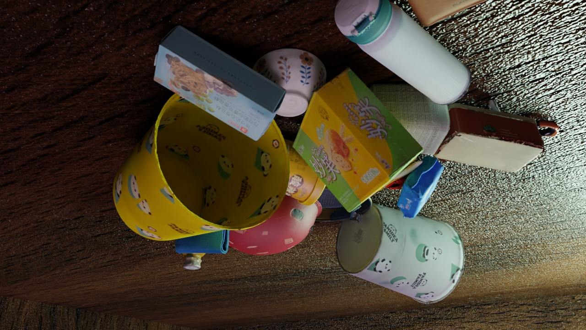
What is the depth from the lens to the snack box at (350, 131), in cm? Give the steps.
Edge pixels: (313, 93), (392, 180)
Physical size across the view ≈ 18.1 cm
Apparent size = √((392 - 313)² + (180 - 93)²) = 118 px
Focal length ≈ 420 px
Distance from the camera = focal length · physical size / apparent size = 420 · 18.1 / 118 = 64.4 cm
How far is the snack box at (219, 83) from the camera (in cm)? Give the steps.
Edge pixels: (159, 48), (274, 117)
Physical size across the view ≈ 18.5 cm
Apparent size = √((274 - 159)² + (117 - 48)²) = 134 px
Distance from the camera = focal length · physical size / apparent size = 420 · 18.5 / 134 = 58.0 cm
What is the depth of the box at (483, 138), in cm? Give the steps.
Edge pixels: (448, 131), (543, 150)
Physical size across the view ≈ 16.7 cm
Apparent size = √((543 - 448)² + (150 - 131)²) = 97 px
Distance from the camera = focal length · physical size / apparent size = 420 · 16.7 / 97 = 72.3 cm
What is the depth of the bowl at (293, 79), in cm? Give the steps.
Edge pixels: (271, 51), (302, 113)
Physical size across the view ≈ 10.5 cm
Apparent size = √((302 - 271)² + (113 - 51)²) = 69 px
Distance from the camera = focal length · physical size / apparent size = 420 · 10.5 / 69 = 63.9 cm
